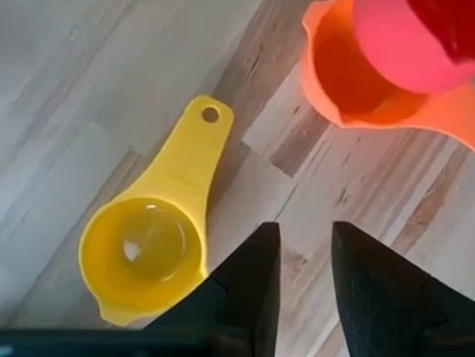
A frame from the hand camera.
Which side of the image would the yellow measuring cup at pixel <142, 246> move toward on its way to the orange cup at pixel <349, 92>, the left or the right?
Right.

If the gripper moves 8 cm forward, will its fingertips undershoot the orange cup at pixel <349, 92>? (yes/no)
Yes.

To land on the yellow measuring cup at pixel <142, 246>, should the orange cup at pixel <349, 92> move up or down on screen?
Down.

